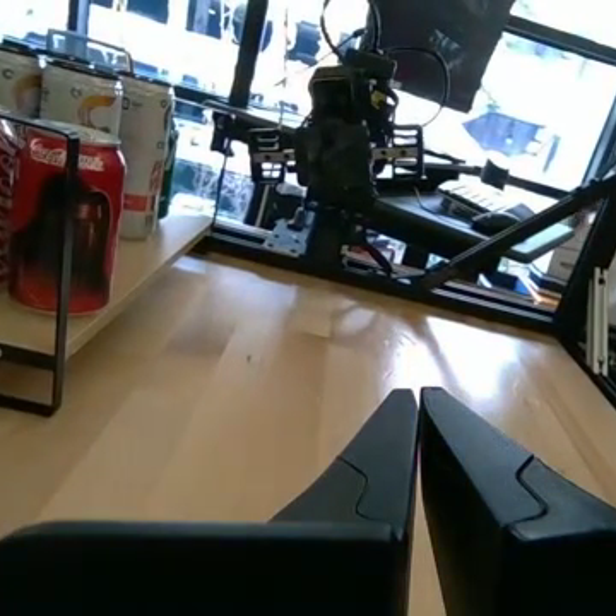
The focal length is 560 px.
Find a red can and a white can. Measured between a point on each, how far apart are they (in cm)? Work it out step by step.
Red can: at (41, 206), depth: about 34.1 cm
White can: at (148, 93), depth: about 50.9 cm
Difference across the image: about 13.7 cm
Depth difference = 50.9 - 34.1 = 16.8 cm
Distance = sqrt(difference across the image^2 + depth difference^2) = sqrt(13.7^2 + 16.8^2) = 21.7 cm
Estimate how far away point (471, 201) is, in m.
1.146
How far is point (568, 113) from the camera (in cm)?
271.4
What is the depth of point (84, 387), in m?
0.390
